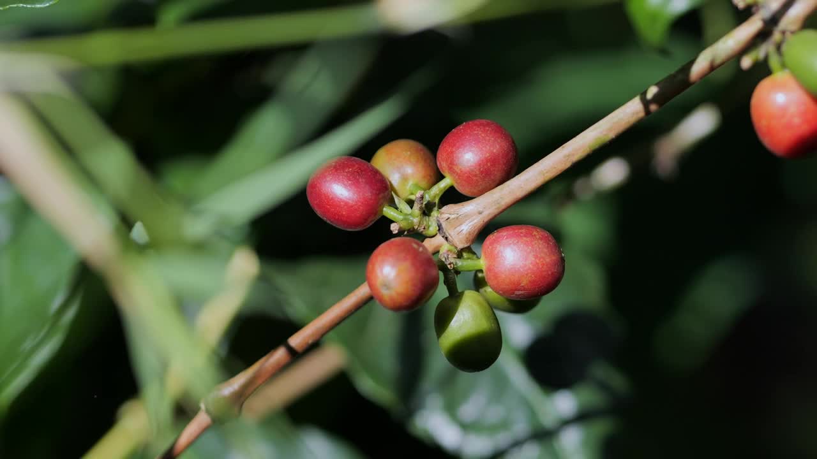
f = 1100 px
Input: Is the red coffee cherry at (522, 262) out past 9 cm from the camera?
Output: Yes.
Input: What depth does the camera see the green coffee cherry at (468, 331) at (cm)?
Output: Roughly 18.3 cm.
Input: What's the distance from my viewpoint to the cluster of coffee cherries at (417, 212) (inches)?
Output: Roughly 7.3 in.
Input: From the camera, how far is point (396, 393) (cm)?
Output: Roughly 27.1 cm.
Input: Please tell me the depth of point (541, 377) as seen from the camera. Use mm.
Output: Roughly 274 mm.
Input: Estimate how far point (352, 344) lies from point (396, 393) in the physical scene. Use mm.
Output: Roughly 16 mm.
